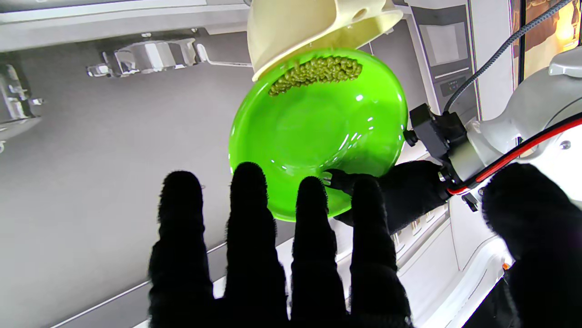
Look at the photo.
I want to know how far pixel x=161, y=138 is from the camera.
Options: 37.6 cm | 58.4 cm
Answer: 37.6 cm
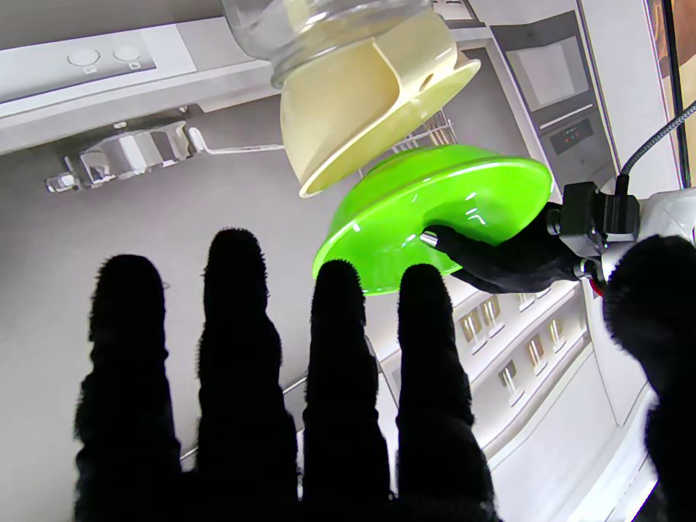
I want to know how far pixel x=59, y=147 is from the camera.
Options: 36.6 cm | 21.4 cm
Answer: 36.6 cm
